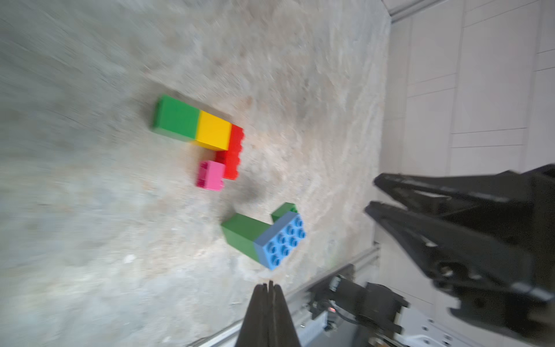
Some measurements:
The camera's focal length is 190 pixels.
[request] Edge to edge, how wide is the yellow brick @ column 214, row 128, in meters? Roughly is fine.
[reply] 0.04 meters
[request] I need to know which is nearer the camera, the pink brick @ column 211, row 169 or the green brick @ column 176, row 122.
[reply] the green brick
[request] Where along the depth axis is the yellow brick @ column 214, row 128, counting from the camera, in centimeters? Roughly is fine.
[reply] 22 centimeters
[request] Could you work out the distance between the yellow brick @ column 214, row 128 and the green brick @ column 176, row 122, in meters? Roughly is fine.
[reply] 0.04 meters
